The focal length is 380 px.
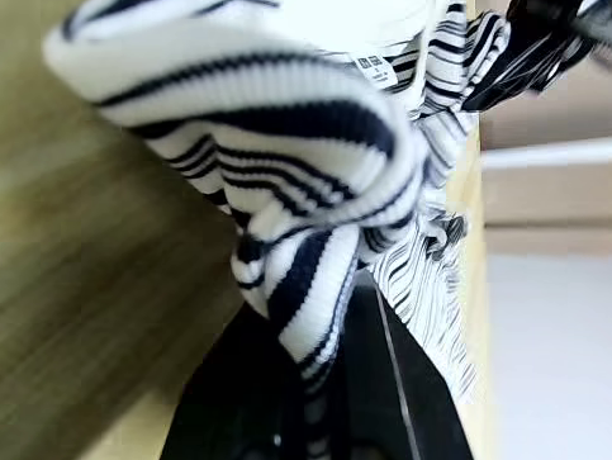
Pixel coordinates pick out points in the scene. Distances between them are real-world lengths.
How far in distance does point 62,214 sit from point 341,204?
47mm

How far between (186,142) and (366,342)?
0.04m

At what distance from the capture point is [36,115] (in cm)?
6.4

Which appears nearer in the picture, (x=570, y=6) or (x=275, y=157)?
(x=275, y=157)

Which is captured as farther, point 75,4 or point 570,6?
point 570,6

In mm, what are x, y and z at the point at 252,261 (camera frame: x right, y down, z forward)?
(-8, 5, 59)

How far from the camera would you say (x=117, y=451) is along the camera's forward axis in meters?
0.07

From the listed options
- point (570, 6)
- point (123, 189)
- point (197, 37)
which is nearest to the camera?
point (197, 37)

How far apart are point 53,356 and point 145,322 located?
0.02 m

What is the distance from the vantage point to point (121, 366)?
0.07 meters

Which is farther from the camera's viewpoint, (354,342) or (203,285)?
(203,285)

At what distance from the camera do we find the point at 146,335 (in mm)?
79

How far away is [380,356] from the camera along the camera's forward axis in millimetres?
59

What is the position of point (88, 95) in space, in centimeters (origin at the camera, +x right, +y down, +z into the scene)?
(-3.4, -2.1, 6.3)

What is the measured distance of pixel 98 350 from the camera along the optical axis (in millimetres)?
71

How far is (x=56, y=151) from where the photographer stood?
0.07 meters

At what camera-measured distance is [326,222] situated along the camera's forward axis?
0.197 feet

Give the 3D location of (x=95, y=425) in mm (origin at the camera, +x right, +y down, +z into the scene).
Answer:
(-38, 35, 70)

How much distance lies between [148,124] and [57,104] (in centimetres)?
1.7

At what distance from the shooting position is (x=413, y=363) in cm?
5.9

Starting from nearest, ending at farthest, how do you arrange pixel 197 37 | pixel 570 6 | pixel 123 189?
pixel 197 37 → pixel 123 189 → pixel 570 6

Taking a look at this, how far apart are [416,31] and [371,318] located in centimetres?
15.6

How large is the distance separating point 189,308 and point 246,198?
3.8 cm
